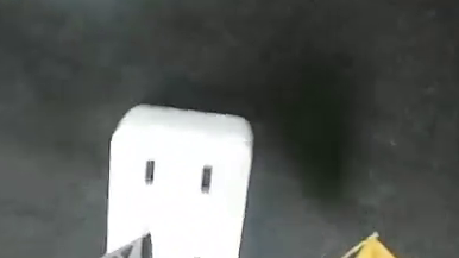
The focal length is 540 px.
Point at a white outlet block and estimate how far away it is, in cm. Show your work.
Position in the image: (181, 162)
Edges: (108, 213), (242, 229)
Span in pixels = √((242 − 108)² + (229 − 213)²) = 135 px
Physical span ≈ 3.2 cm
Distance = focal length × physical span ÷ span in pixels = 540 × 3.2 ÷ 135 = 12.8 cm
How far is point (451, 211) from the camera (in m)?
0.130
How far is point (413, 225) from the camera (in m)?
0.133
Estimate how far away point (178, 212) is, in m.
0.126
